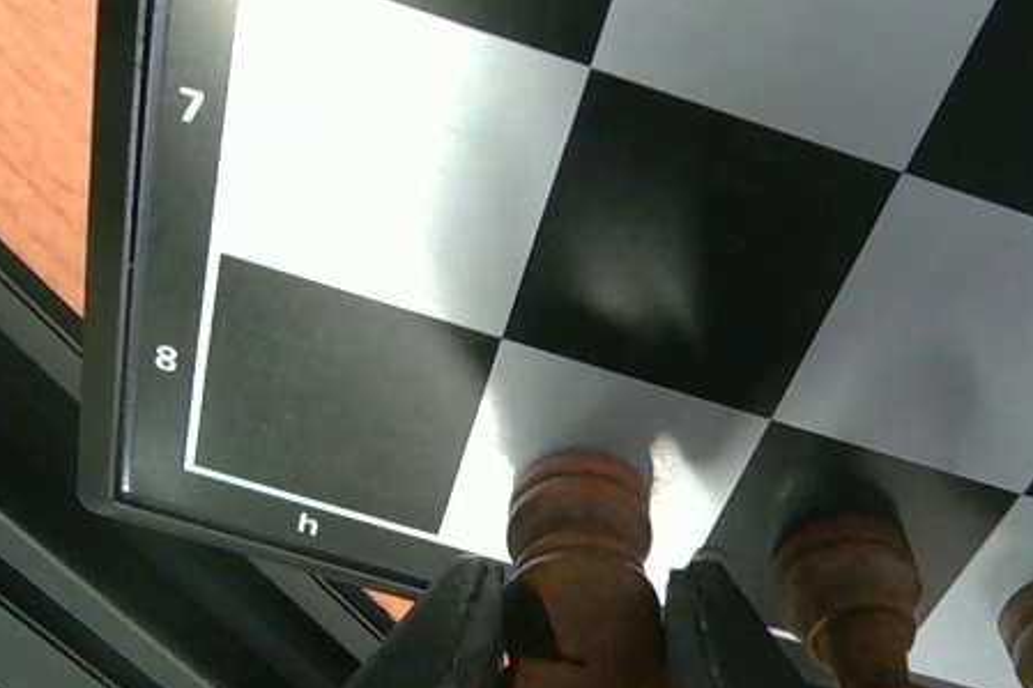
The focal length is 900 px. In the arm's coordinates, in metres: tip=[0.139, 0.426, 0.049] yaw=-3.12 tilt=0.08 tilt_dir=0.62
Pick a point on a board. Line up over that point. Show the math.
Board: at (797, 127)
Going straight down, the gripper lands at: (591, 608)
Error right in the picture ≈ 0.019 m
Error up in the picture ≈ 0.048 m
Picture right, in the arm's axes = (cos(yaw), sin(yaw)) = (cos(-3.12), sin(-3.12)) = (-1.000, -0.022)
Picture up, in the arm's axes = (-sin(yaw), cos(yaw)) = (0.022, -1.000)
Move = error right * picture right + error up * picture up = 0.019 * (-1.000, -0.022) + 0.048 * (0.022, -1.000) = (-0.018, -0.048) m
New position = tip + move = (0.139, 0.426) + (-0.018, -0.048) = (0.121, 0.378) m
Distance to move = sqrt((-0.018)^2 + (-0.048)^2) = 0.051 m
Lined up before the move (within 0.02 m)? 0.051 >= 0.02, so no
